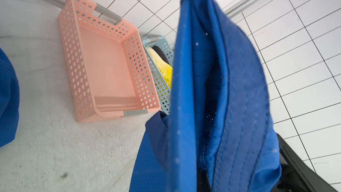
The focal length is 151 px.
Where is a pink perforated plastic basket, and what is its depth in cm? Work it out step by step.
Location: (103, 63)
Endpoints: (65, 60), (143, 45)
Size in pixels = √((143 − 65)² + (60 − 45)²) = 79 px
Real size ≈ 22.3 cm
Depth = focal length × real size / size in pixels = 151 × 22.3 / 79 = 42.6 cm
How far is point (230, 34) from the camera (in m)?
0.066
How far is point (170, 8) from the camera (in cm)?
57.4
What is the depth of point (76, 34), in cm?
32.7
